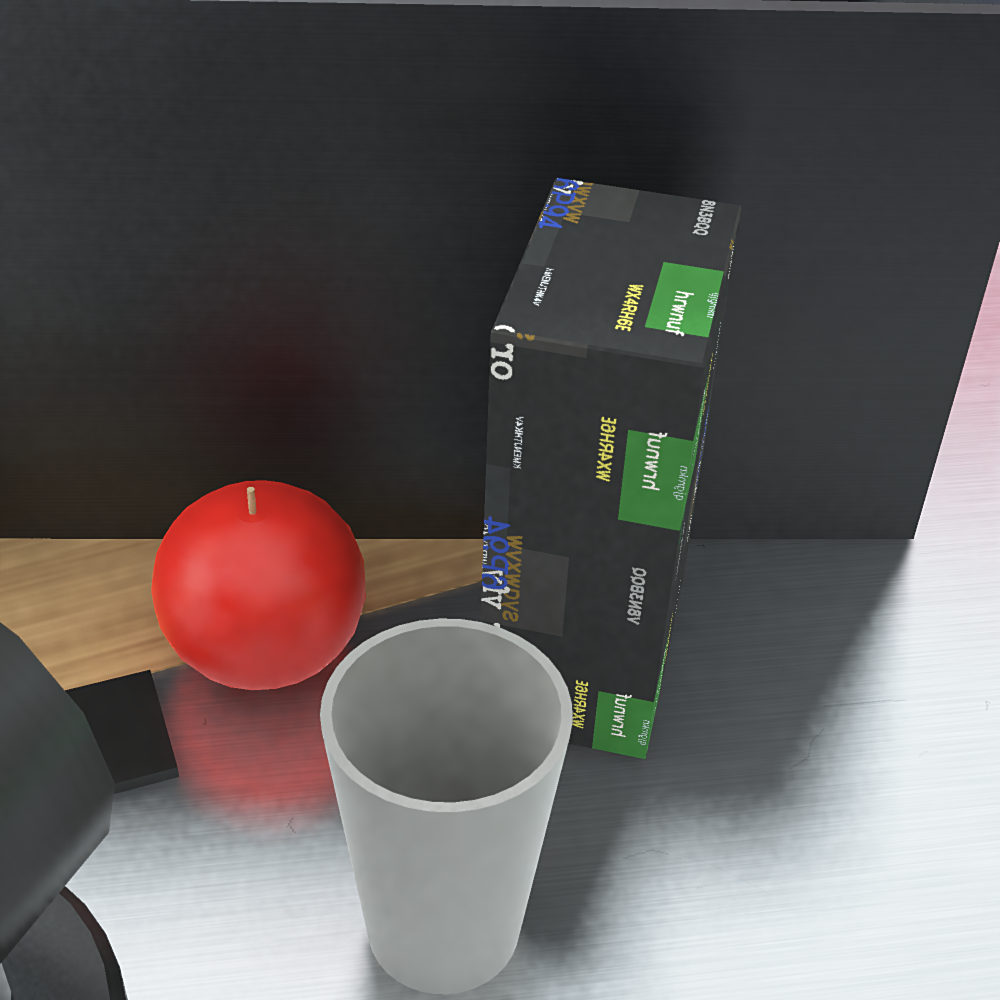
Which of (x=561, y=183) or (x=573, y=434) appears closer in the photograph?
(x=573, y=434)

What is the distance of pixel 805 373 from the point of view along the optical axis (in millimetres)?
560

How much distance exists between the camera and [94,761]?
366mm

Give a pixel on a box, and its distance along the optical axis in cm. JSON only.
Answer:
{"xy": [603, 440], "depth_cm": 44.1}

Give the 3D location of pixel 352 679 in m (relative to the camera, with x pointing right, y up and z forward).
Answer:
(-0.041, -0.049, 0.423)

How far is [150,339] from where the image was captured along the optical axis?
540 millimetres

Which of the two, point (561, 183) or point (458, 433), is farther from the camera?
point (458, 433)

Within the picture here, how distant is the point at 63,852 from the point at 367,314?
0.23 m

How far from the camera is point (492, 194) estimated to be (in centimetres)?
50.6

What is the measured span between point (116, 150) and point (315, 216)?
6.6 centimetres

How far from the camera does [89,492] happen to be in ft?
1.92

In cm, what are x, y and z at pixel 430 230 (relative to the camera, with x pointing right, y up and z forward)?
(-2.3, 9.0, 51.4)

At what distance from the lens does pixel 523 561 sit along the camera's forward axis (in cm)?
48.0

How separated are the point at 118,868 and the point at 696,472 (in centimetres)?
22.7

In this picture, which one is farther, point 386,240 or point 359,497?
point 359,497

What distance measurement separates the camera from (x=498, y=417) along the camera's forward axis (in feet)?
1.46

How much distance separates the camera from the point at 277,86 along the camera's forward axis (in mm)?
478

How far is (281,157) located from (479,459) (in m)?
0.14
